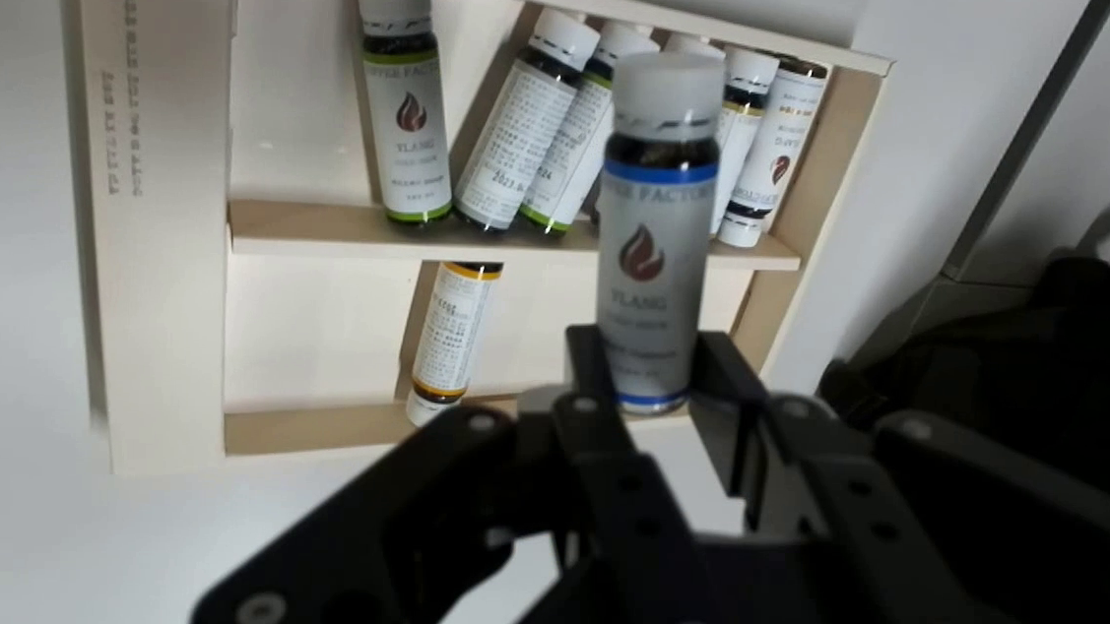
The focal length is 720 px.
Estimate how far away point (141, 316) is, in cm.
22.7
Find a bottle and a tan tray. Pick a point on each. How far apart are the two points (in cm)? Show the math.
Bottle: pixel (653, 224), depth ≈ 14.5 cm
Tan tray: pixel (163, 234), depth ≈ 21.7 cm
Gap in the image plane ≈ 13.4 cm
Depth gap = 21.7 - 14.5 = 7.2 cm
Total distance = √(gap in the image plane² + depth gap²) = √(13.4² + 7.2²) = 15.2 cm
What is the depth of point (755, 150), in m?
0.293
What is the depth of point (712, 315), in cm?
35.9
